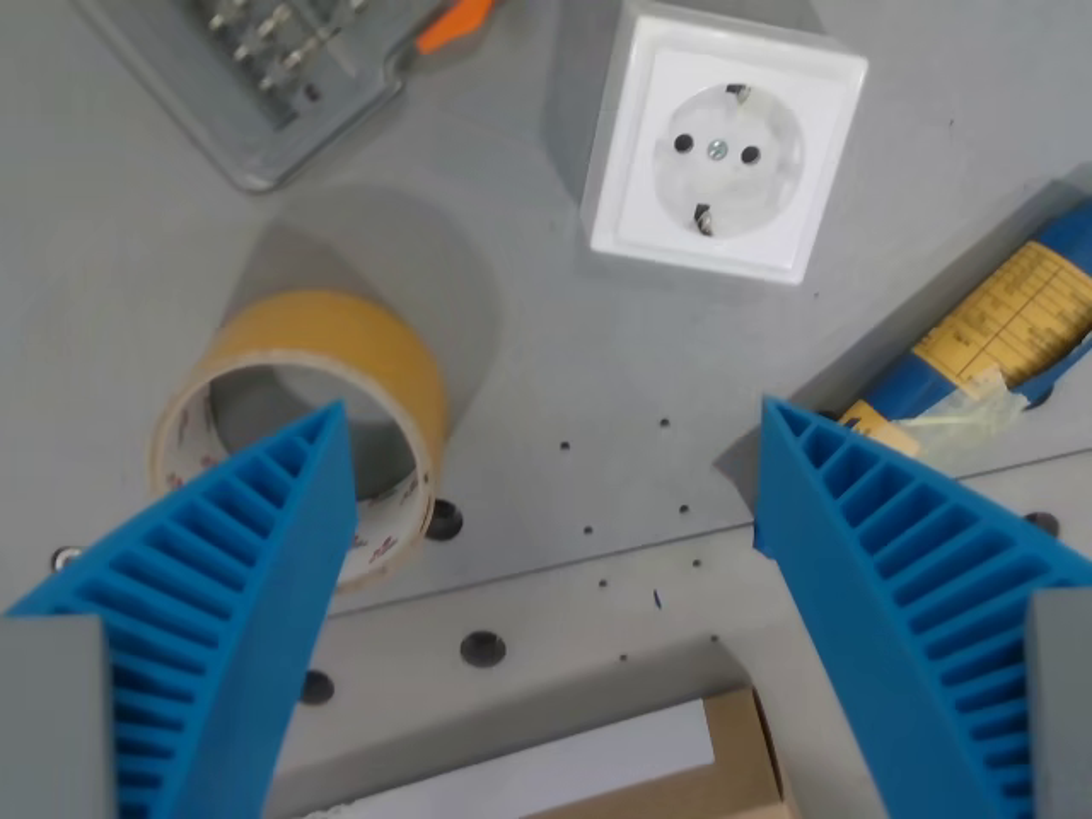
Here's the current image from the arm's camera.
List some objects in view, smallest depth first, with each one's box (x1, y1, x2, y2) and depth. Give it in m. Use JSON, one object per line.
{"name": "white power socket", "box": [582, 0, 867, 283], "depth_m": 0.288}
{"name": "gray plastic case", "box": [77, 0, 447, 193], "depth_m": 0.298}
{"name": "tan tape roll", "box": [150, 292, 447, 592], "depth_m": 0.313}
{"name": "blue yellow cylinder", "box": [841, 203, 1092, 456], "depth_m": 0.317}

